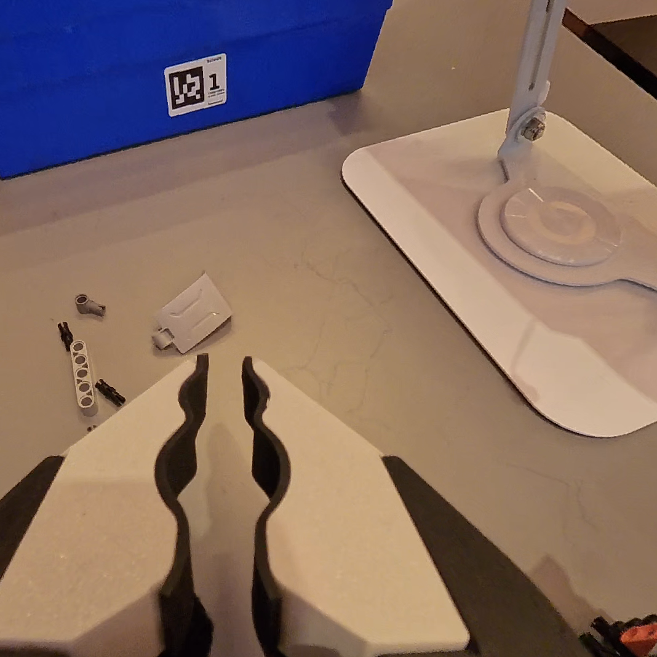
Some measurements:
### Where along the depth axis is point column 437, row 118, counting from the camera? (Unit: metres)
0.398 m.

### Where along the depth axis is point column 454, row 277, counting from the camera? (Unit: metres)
0.294 m.

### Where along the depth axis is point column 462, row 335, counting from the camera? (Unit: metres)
0.273 m.

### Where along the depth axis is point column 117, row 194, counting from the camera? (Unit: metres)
0.305 m.

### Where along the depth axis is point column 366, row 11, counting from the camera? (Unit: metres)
0.361 m.

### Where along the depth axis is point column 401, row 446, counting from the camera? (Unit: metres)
0.225 m.

